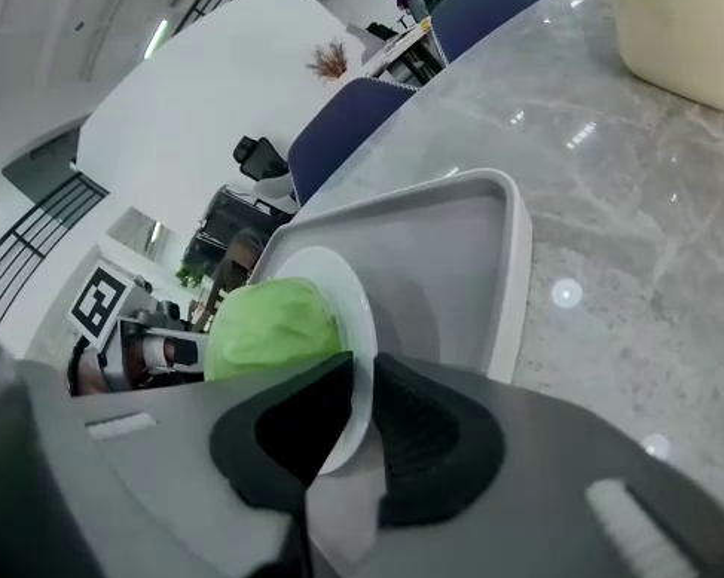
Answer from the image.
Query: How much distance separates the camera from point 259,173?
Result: Somewhere near 225.5 cm.
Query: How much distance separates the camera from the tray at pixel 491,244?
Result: Somewhere near 11.0 cm.
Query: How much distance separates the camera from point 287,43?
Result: Somewhere near 141.0 cm.
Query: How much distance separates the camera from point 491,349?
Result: Somewhere near 8.1 cm.
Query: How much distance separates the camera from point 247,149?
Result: Somewhere near 204.3 cm.
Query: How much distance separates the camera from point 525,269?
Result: Somewhere near 9.5 cm.
